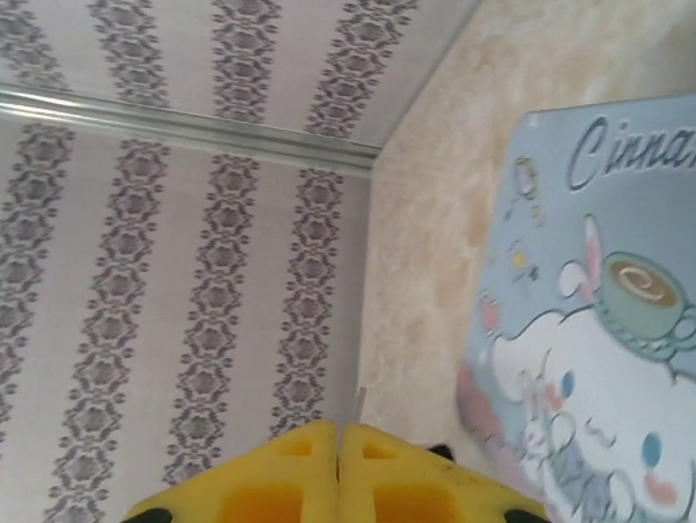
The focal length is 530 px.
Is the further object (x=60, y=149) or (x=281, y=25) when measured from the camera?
(x=60, y=149)

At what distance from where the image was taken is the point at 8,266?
2.304 ft

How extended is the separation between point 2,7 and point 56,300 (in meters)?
0.36

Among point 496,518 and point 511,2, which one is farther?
point 511,2

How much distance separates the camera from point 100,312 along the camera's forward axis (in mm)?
717

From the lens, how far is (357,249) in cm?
81.7

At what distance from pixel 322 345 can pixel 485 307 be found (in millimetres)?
576

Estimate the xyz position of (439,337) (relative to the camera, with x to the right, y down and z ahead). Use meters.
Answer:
(0.078, 0.064, 0.454)

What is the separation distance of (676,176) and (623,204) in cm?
1.7

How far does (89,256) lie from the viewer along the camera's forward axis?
0.73 meters

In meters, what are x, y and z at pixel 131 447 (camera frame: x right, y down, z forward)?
(-0.283, 0.244, 0.690)

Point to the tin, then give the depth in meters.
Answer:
(622, 326), 0.140 meters

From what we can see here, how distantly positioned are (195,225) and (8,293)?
0.26 metres

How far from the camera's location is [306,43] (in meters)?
0.60

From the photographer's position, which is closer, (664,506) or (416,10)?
(664,506)

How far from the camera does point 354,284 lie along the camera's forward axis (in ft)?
2.64

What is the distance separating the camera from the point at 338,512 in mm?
64

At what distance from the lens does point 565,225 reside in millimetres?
168
